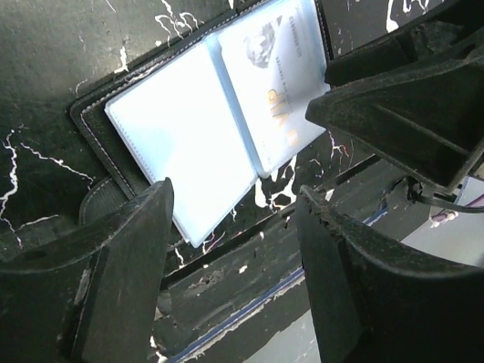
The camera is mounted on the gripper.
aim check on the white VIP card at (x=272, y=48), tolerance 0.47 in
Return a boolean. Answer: False
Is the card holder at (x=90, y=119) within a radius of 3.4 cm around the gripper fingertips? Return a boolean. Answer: False
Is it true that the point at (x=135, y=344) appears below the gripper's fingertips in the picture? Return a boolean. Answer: True
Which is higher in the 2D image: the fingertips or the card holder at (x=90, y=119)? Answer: The card holder at (x=90, y=119)
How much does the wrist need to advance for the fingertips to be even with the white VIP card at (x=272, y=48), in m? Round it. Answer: 0.09 m
